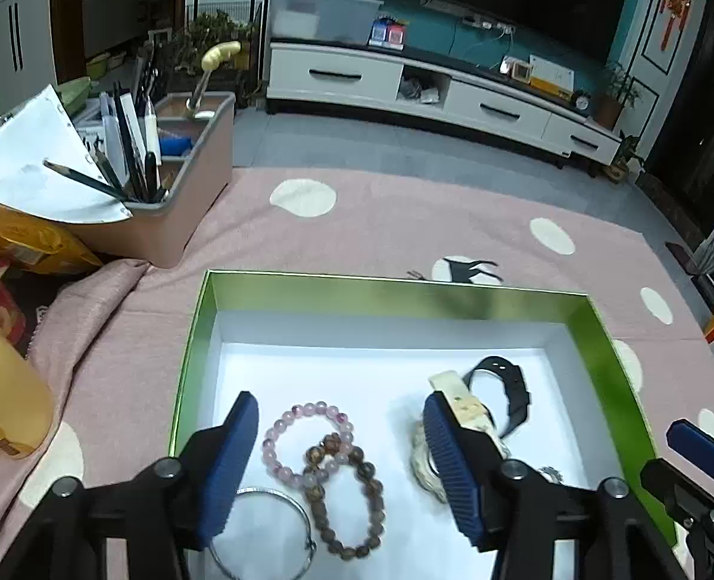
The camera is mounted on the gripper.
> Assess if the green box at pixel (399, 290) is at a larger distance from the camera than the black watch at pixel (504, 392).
No.
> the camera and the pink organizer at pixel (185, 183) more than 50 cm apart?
No.
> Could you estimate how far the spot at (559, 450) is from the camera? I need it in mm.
234 mm.
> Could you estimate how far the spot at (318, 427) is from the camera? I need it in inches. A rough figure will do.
9 in.
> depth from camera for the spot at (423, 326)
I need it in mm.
252 mm.
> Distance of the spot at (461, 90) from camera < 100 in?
Yes.
